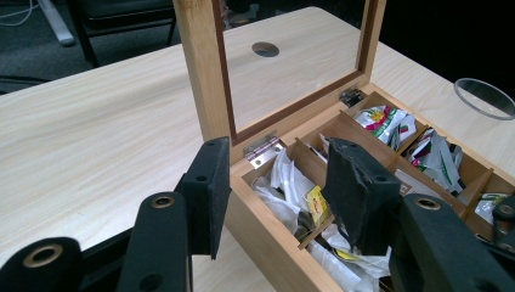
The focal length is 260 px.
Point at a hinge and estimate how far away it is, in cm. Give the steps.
Position in the image: (265, 149)
Edges: (258, 140), (270, 160)
Apparent size = sqrt((270 - 258)^2 + (160 - 140)^2) = 23 px
Actual size: about 2.0 cm
Distance = focal length * actual size / apparent size = 260 * 2.0 / 23 = 22.6 cm
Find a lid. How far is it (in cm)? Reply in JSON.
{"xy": [273, 67], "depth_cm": 21.5}
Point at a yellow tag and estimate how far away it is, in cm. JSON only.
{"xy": [318, 208], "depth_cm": 21.9}
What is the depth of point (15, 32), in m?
1.367
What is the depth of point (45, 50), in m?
1.317
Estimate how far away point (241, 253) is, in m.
0.244
